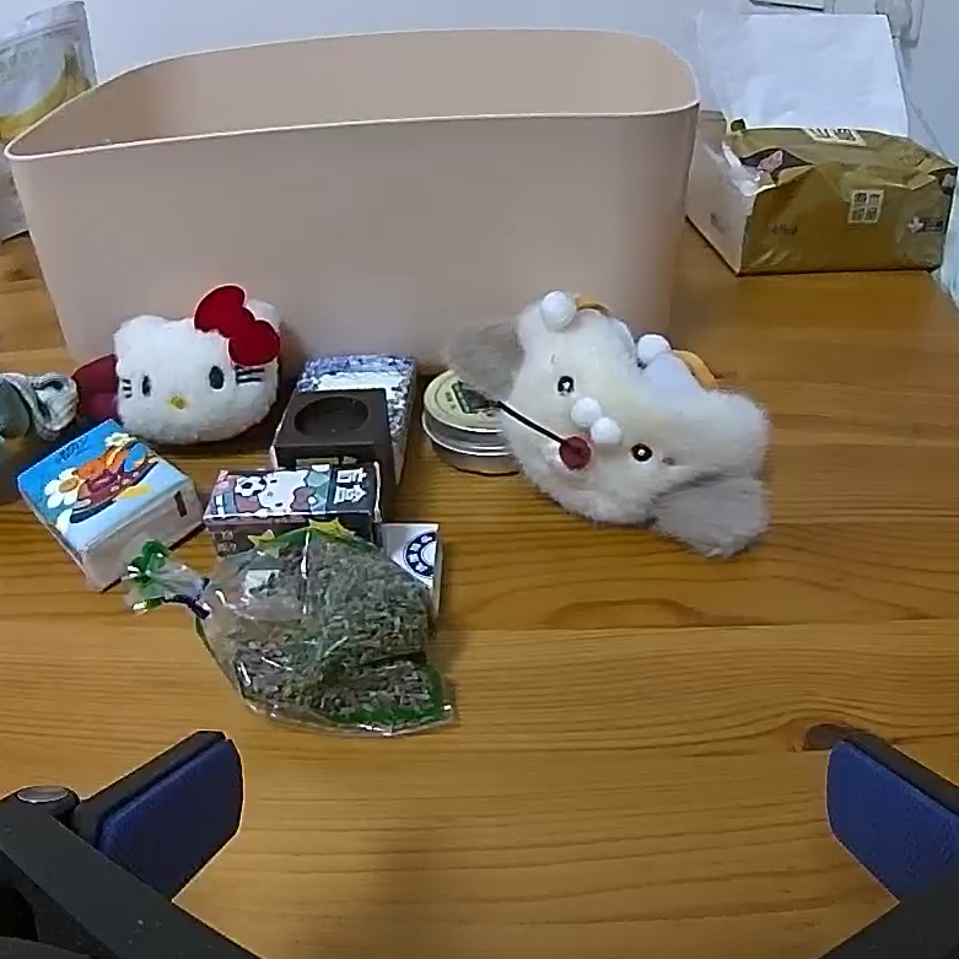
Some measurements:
> Going by the photo, to move the cartoon box at pixel (108, 494) to where the fluffy white plush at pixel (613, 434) is, would you go right or left?
right
> is a 0.034 metres opening between the fingers too small for the fluffy white plush?
yep
